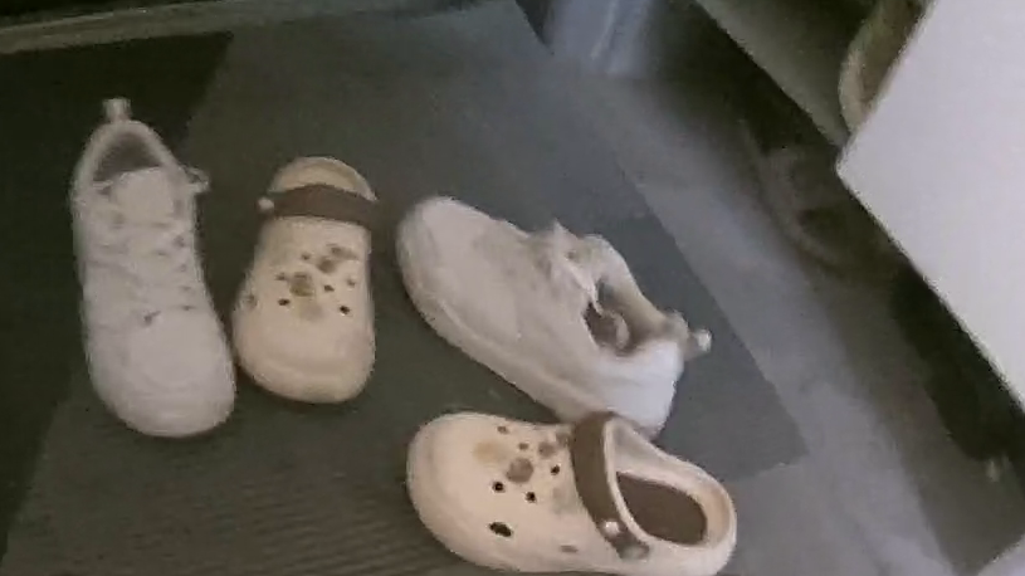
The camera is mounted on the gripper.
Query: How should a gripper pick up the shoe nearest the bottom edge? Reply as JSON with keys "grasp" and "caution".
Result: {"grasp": "pinch the rim at the open heel end", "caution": "avoid pulling on the strap and don't catch the shoe lying against it"}
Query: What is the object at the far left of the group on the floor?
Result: It is a white lace-up sneaker.
Query: How broad is the cream clog near (306, 298)?
Result: 4.0 inches.
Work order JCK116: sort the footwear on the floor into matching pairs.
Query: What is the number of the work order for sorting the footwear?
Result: The work order number is JCK116.
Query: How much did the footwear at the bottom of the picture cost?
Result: Can't tell from the photo.
